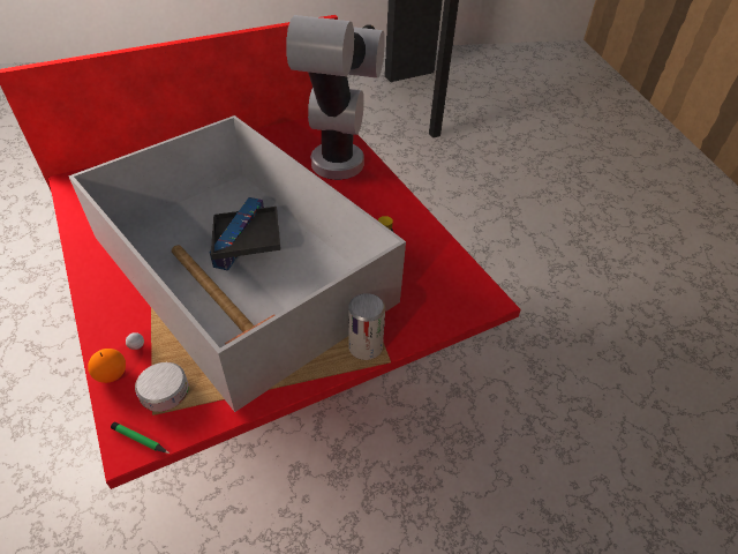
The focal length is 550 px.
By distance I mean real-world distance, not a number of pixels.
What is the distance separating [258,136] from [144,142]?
0.415 metres

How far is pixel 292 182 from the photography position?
1.249 meters

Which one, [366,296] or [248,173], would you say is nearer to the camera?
[366,296]

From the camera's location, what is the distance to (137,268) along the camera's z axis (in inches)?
40.27

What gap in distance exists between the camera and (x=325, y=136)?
1.395m

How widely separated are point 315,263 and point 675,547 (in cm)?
145.0

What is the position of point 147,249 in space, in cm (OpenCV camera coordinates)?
(-50.1, -6.1, 123.3)

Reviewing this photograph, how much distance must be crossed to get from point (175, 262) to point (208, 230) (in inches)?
4.76

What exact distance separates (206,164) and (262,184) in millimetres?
141

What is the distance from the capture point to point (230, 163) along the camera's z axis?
1.394m

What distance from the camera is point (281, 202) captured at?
134.0 centimetres

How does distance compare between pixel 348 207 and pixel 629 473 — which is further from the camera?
pixel 629 473

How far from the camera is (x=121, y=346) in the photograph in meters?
1.046

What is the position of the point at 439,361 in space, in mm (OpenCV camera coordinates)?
(280, 334, 2155)

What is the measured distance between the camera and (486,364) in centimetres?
215.3

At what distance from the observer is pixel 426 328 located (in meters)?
1.098

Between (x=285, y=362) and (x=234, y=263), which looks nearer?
(x=285, y=362)

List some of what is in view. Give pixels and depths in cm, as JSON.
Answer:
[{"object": "hammer", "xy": [215, 292], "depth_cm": 111.4}, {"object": "marker", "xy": [137, 438], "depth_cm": 90.2}, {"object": "can", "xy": [162, 387], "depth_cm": 94.3}, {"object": "tray", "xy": [250, 237], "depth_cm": 120.2}]
